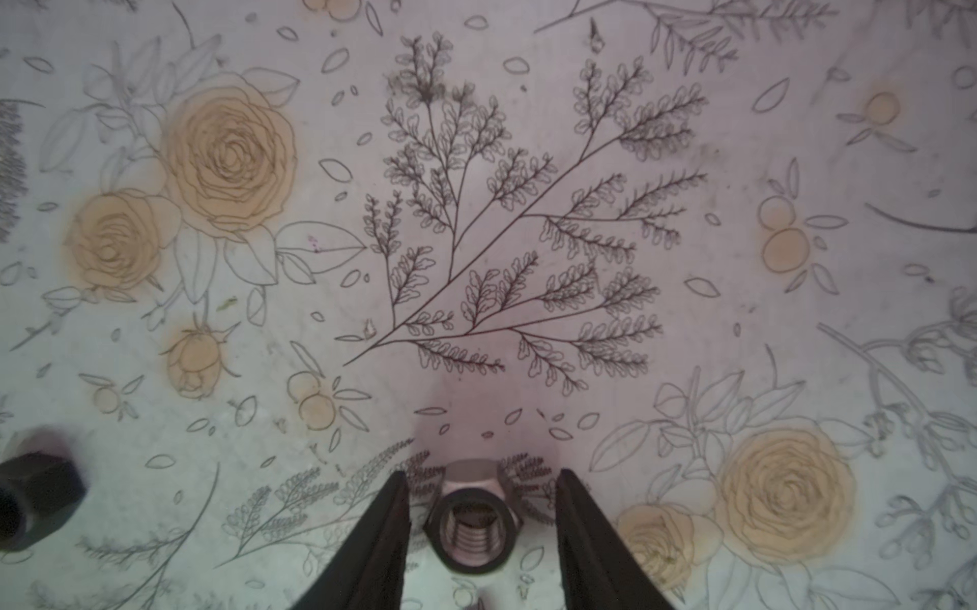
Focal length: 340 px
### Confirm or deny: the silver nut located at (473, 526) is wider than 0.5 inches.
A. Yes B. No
A

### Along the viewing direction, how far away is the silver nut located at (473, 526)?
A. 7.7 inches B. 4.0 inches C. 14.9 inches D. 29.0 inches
B

